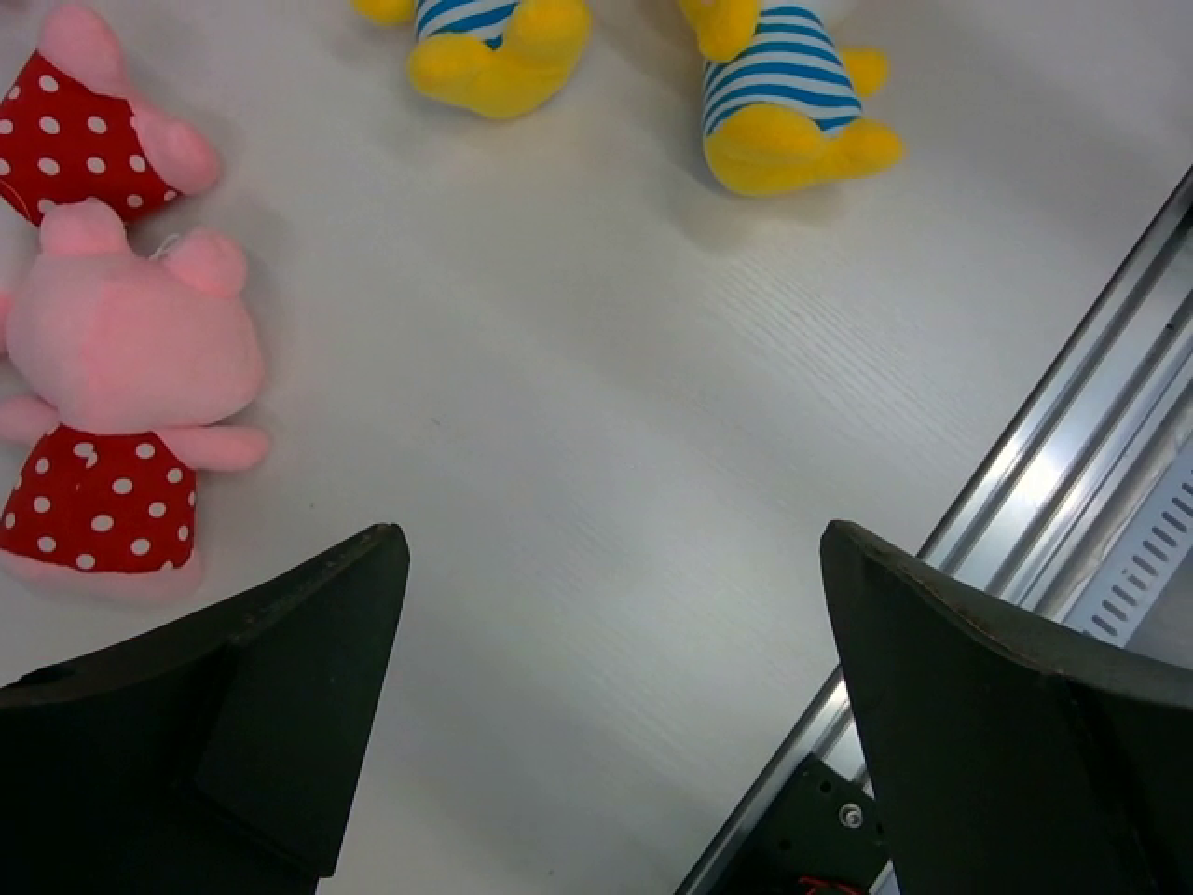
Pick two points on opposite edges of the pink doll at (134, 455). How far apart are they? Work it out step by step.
True size ≈ 17.0 cm
Edge pixels: (134, 256), (134, 597)
Size in the image = 597 - 256 = 341 px
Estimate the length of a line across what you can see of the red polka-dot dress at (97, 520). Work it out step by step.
True size ≈ 6.5 cm
Edge pixels: (94, 572), (103, 436)
Size in the image = √((103 - 94)² + (572 - 436)²) = 136 px
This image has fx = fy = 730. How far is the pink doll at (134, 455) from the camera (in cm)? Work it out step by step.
Distance = focal length · true size / size in the image = 730 · 17.0 / 341 = 36.4 cm
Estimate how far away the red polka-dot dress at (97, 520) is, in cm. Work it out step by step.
Distance = focal length · true size / size in the image = 730 · 6.5 / 136 = 34.9 cm
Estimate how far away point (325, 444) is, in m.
0.418
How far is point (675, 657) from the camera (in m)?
0.421
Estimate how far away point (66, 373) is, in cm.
33.4
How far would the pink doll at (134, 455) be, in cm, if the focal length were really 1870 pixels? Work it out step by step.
Distance = focal length · true size / size in the image = 1870 · 17.0 / 341 = 93.2 cm
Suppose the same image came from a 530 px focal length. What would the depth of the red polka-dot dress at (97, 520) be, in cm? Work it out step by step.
Distance = focal length · true size / size in the image = 530 · 6.5 / 136 = 25.3 cm
